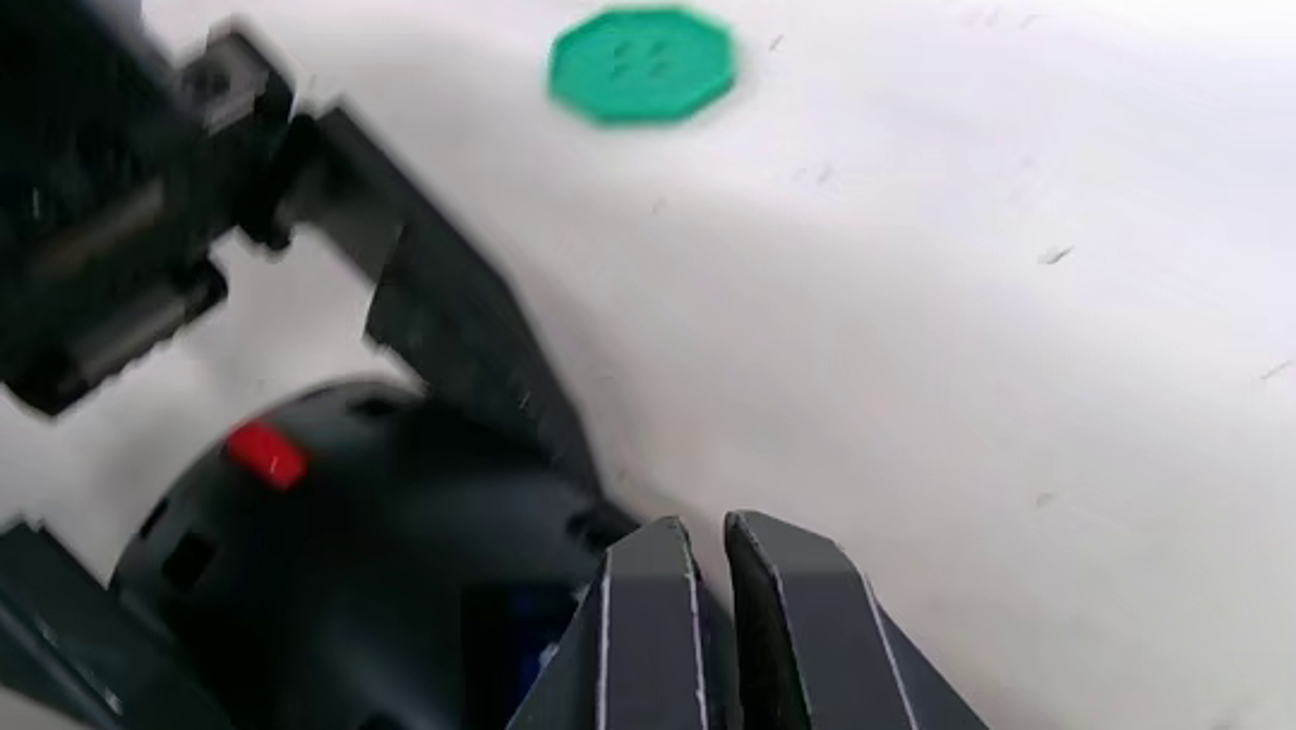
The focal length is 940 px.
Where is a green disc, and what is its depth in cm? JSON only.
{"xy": [639, 63], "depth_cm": 21.7}
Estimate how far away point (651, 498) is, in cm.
15.1
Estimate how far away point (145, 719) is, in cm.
10.6
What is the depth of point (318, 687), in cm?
11.5
